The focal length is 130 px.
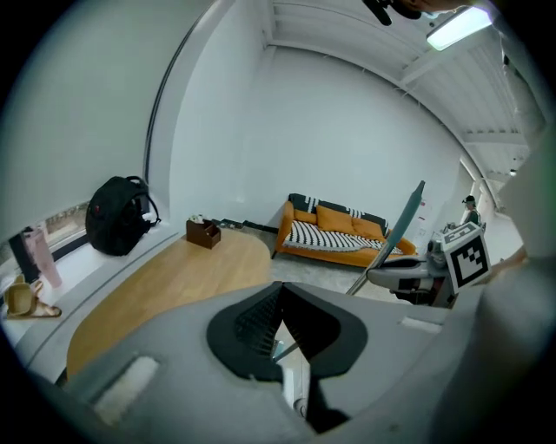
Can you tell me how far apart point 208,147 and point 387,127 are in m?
2.253

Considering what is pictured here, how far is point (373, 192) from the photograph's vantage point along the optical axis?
163.9 centimetres

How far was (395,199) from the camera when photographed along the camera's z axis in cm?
163.1

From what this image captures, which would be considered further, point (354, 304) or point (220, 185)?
point (220, 185)

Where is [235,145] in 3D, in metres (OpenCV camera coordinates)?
(-0.538, -0.924, 1.457)

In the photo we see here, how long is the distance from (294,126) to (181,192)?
1.462 m

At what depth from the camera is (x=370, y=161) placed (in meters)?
1.503

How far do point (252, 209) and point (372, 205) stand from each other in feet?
5.753

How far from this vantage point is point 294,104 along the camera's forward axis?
133.4 cm

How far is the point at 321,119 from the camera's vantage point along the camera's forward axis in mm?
1379

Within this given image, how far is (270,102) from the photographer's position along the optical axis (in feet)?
4.391

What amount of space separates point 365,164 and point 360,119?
0.621 metres

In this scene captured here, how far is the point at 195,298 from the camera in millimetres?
350

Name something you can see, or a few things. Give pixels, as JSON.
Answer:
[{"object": "teal handle", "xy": [405, 220]}]

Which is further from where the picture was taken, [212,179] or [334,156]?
[334,156]

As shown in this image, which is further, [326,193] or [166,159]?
[326,193]

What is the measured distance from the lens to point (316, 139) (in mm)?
1473

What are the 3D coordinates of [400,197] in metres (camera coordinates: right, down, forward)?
(1.874, -0.350, 1.609)
